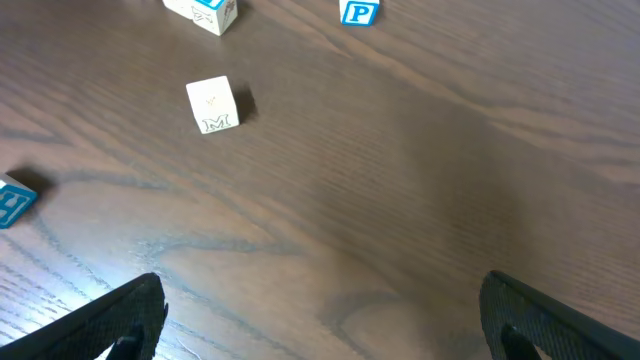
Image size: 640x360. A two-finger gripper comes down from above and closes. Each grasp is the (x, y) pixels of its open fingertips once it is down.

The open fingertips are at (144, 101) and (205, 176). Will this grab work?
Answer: No

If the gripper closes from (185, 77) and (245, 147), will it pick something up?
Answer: Yes

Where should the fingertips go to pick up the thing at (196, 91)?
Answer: [[182, 118], [248, 104]]

